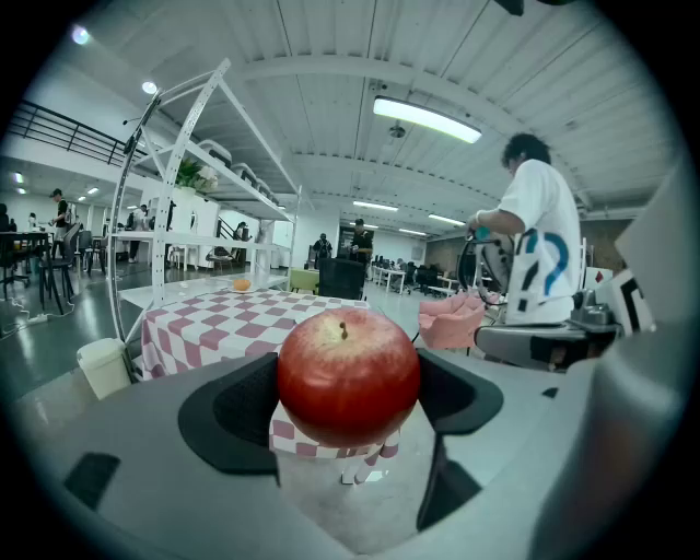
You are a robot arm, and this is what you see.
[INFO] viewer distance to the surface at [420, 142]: 2.04 meters.
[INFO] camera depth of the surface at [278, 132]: 1.97 meters.
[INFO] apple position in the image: [348, 377]
